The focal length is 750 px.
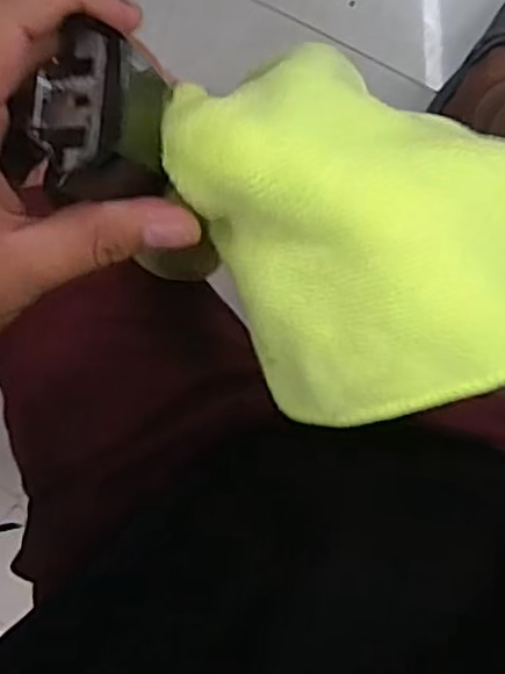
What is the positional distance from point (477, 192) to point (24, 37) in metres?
0.137

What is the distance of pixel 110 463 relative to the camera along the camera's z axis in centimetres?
47.0

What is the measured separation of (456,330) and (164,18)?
0.862 meters

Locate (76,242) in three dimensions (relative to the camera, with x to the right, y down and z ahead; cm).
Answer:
(-5.3, -2.8, 22.7)

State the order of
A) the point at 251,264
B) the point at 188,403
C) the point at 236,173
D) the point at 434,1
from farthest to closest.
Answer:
the point at 434,1 → the point at 188,403 → the point at 251,264 → the point at 236,173

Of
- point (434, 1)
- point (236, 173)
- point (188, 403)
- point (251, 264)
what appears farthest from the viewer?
point (434, 1)

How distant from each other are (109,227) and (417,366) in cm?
10.6

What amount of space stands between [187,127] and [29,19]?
0.050 meters

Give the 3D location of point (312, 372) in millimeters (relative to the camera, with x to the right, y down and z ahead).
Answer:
(21, 12, 256)

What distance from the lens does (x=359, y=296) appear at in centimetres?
23.5

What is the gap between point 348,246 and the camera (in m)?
0.228

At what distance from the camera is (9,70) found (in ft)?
0.665

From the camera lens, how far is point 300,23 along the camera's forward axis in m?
0.956

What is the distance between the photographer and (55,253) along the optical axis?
0.745 ft

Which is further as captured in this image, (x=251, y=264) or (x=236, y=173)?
(x=251, y=264)

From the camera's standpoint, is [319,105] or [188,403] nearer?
[319,105]

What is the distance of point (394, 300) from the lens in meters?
0.232

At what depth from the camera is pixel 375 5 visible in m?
0.953

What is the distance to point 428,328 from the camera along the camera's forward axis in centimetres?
23.4

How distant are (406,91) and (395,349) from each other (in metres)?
0.796

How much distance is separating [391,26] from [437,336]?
0.829 metres

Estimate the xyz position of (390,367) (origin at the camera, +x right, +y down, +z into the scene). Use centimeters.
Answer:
(4.5, 1.0, 24.2)

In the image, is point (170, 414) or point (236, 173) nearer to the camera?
point (236, 173)
